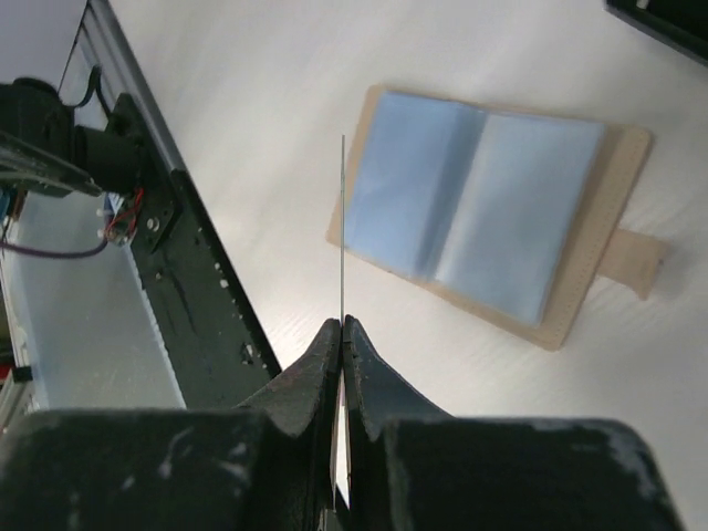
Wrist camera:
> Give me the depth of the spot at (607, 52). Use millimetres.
191 millimetres
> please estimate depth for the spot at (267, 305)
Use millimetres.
337 millimetres
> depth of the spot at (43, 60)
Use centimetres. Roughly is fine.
62 centimetres
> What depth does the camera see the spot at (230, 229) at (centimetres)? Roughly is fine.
37 centimetres
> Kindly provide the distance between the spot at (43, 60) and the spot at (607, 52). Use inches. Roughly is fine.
29 inches
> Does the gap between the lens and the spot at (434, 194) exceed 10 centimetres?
yes
